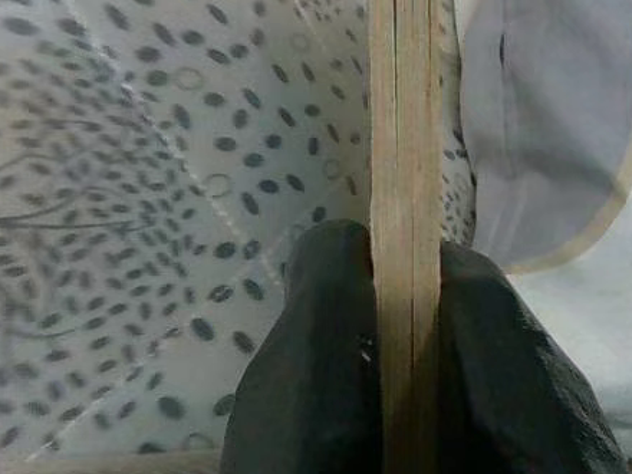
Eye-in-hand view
Depth of the spot at pixel column 186, row 163 from the viewer?
~182 millimeters
What distance separates the spot at pixel column 28, row 85 from the camera?
~159 millimeters
Please tell me the depth of the spot at pixel column 421, row 335 as seen from the camera.
~75 millimeters
